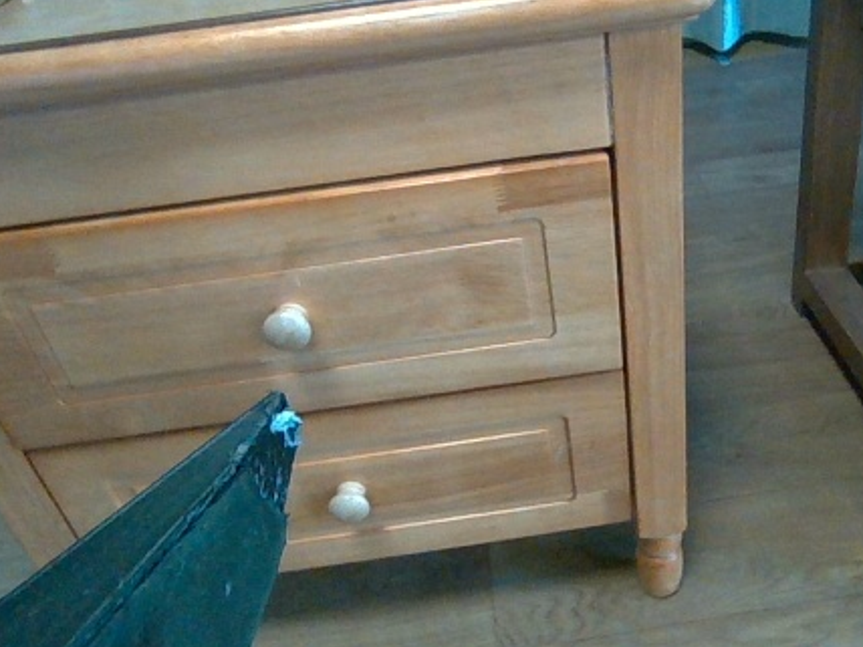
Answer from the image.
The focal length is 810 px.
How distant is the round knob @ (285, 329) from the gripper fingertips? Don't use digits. three hundred sixty-five millimetres
